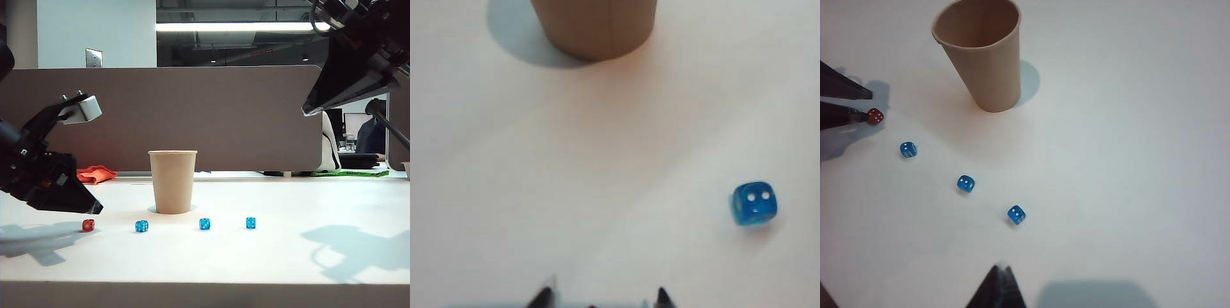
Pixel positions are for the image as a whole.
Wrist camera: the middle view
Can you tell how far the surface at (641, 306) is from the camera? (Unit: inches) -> Its depth is about 5.0 in.
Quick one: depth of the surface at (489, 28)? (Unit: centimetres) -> That's 18.7 cm.
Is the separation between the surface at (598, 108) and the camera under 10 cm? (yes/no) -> No
